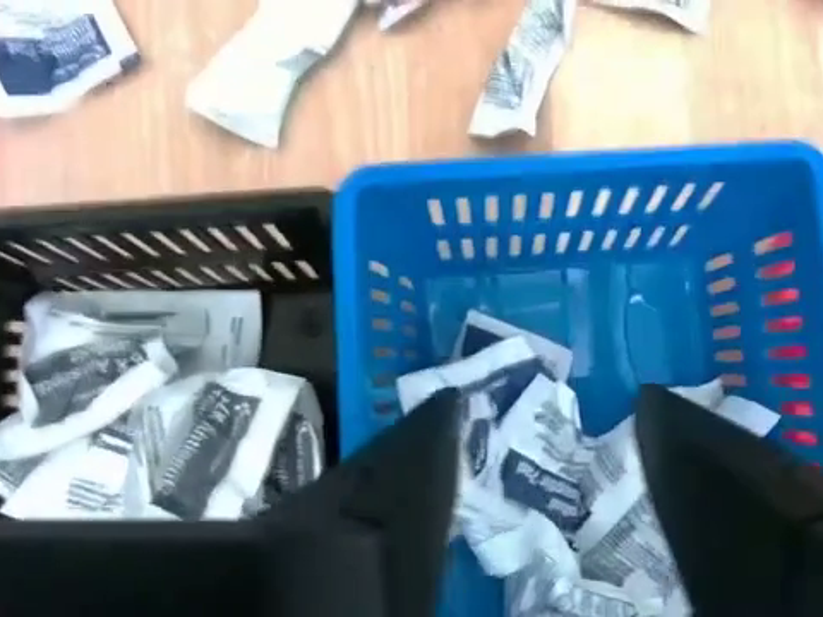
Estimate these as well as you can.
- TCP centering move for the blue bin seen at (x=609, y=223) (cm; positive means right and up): 2.1, 2.5
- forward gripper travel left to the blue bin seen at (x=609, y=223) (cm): 5.5
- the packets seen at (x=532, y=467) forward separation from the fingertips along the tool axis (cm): 2.8
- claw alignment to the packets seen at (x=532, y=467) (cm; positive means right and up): 0.0, -3.5
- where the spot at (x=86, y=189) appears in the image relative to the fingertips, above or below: above
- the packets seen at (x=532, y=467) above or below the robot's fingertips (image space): below
